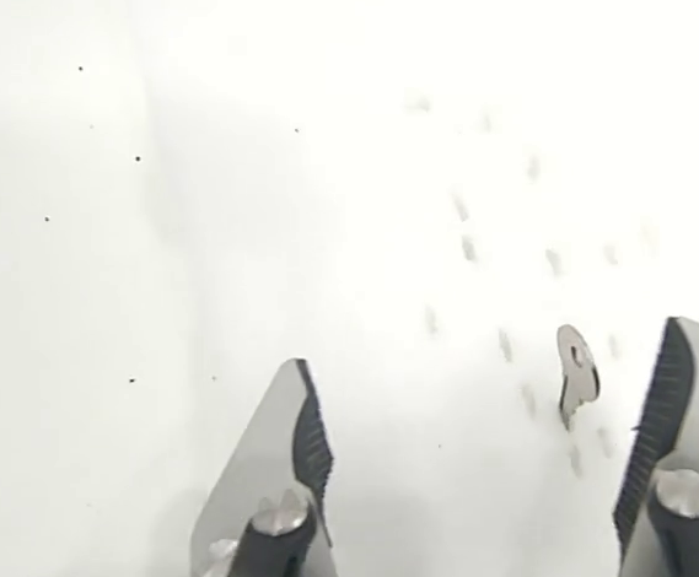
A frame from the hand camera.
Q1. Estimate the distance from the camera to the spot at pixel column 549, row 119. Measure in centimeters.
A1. 17.9

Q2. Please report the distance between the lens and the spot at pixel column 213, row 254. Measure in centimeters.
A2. 17.4

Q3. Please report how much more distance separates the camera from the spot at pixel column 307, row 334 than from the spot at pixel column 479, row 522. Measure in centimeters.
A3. 2.3

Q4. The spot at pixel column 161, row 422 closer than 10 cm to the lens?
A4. no

